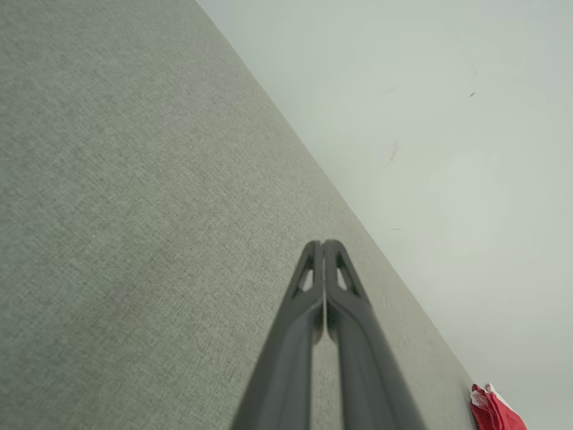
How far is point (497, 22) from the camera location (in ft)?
1.392

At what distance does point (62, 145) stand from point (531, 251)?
0.777 m

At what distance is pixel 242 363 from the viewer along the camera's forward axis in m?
0.175

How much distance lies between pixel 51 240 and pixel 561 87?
2.164ft

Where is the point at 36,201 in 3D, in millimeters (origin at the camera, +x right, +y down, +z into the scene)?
(-102, -6, 132)

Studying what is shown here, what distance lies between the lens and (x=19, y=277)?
0.388 ft

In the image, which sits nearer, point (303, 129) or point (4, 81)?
point (4, 81)

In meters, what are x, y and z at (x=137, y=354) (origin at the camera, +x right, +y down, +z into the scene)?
(-0.063, 0.059, 0.139)

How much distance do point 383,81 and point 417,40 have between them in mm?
79

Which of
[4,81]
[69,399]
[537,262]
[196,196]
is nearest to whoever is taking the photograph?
[69,399]

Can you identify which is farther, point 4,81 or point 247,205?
point 247,205

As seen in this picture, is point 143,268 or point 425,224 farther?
point 425,224

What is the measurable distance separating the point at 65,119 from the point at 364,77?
460 millimetres

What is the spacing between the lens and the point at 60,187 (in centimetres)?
14.2

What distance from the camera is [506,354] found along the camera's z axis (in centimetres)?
78.6

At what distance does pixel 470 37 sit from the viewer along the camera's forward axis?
1.450ft

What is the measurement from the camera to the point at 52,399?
0.368 feet

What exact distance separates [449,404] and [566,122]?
48.6 centimetres

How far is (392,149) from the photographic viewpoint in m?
0.560

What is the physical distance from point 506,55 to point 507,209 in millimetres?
287

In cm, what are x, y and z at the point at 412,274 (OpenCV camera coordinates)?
(28.7, 13.5, 69.9)

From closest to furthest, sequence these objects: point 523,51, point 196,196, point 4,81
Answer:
point 4,81, point 196,196, point 523,51

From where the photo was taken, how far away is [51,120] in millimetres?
151
